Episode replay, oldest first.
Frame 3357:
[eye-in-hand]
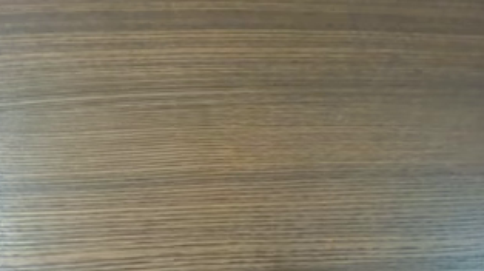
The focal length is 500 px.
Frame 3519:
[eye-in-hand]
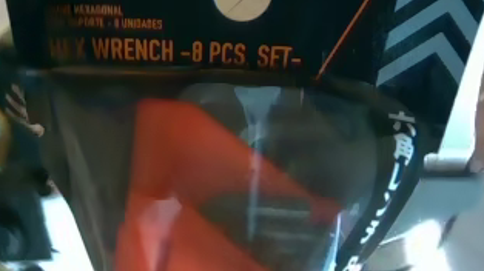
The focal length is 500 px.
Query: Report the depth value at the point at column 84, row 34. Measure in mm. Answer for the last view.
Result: about 89 millimeters
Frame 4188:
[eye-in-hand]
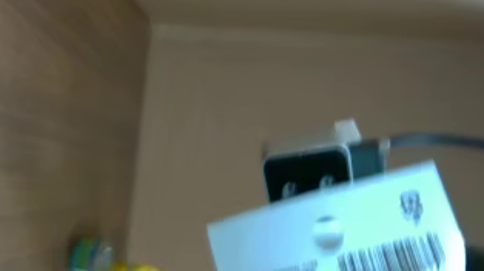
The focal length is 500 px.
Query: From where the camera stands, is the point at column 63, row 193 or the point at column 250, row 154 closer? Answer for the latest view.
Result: the point at column 63, row 193
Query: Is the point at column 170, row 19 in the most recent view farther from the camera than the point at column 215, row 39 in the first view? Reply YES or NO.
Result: YES
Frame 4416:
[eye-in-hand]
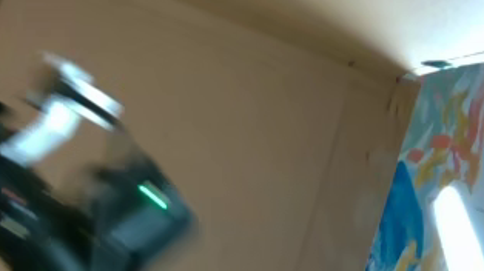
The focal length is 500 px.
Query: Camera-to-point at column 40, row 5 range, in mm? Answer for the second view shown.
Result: about 85 millimeters
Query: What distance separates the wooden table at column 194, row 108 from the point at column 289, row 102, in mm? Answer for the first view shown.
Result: about 61 millimeters
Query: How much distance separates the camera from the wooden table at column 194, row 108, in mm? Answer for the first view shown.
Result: about 318 millimeters
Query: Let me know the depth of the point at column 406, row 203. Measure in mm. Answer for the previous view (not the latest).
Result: about 152 millimeters
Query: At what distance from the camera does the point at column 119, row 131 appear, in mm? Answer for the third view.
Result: about 837 millimeters
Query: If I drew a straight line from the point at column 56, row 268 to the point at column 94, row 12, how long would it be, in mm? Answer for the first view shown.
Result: about 161 millimeters
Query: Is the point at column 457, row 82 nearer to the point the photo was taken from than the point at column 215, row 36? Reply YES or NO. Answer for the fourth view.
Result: NO
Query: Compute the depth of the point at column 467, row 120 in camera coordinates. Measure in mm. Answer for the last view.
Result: about 2800 millimeters
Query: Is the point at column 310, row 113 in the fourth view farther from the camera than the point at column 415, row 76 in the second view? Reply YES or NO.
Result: YES
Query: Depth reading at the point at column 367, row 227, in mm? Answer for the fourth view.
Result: about 975 millimeters
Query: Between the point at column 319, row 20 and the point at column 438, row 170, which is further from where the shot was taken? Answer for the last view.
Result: the point at column 438, row 170
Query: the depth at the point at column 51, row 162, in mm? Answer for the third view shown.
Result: about 614 millimeters
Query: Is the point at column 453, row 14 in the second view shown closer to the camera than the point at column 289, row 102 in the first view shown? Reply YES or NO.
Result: YES
